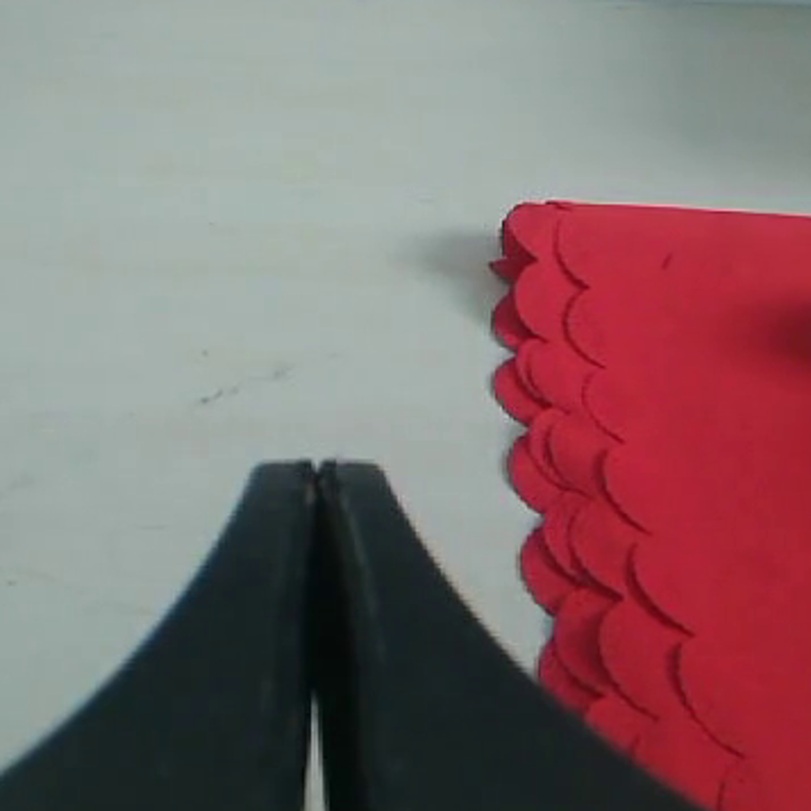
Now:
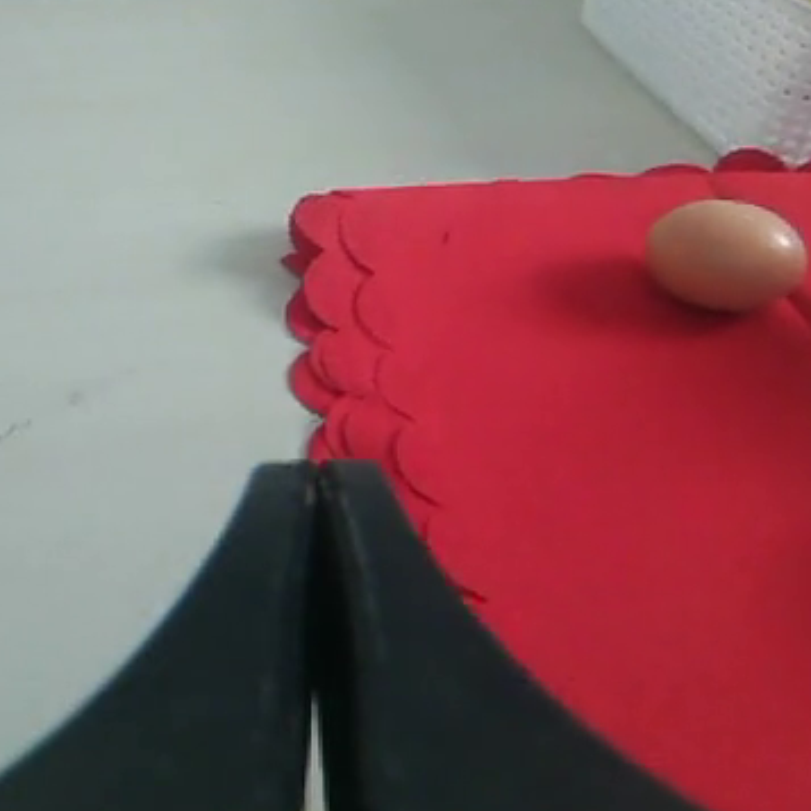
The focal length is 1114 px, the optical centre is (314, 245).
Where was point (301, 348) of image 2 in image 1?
[506, 355]
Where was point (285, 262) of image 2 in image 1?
[494, 267]
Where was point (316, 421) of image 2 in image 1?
[519, 429]
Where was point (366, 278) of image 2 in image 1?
[580, 292]
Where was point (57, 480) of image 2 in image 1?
[258, 449]
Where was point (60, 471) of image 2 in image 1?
[261, 441]
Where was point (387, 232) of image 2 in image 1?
[606, 249]
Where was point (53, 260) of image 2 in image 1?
[267, 238]
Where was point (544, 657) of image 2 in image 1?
[747, 707]
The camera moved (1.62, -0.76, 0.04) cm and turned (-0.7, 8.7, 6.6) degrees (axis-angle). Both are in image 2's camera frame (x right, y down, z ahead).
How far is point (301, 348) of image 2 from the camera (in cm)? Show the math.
Same point in image 1: (506, 355)
Lens distortion: small
Corrected for the turn = (506, 355) rotated by (0.7, -8.7, -6.6) degrees = (346, 327)
Parallax in x = 346 - 301 = 45 px
Pixels from centre = 346 - 314 = 32 px
Depth = (focal length × move right - pixels from centre × move ahead) / parallax = (1114 × 1.62 - 32 × 0.04) / 45 = (1804.68 - 1.28) / 45 = 1803.4 / 45 = 40.1 cm
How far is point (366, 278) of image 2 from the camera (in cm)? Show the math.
Same point in image 1: (580, 292)
Lens distortion: small
Corrected for the turn = (580, 292) rotated by (0.7, -8.7, -6.6) degrees = (409, 257)
Parallax in x = 409 - 366 = 43 px
Pixels from centre = 409 - 314 = 95 px
Depth = (focal length × move right - pixels from centre × move ahead) / parallax = (1114 × 1.62 - 95 × 0.04) / 43 = (1804.68 - 3.8) / 43 = 1800.88 / 43 = 41.9 cm
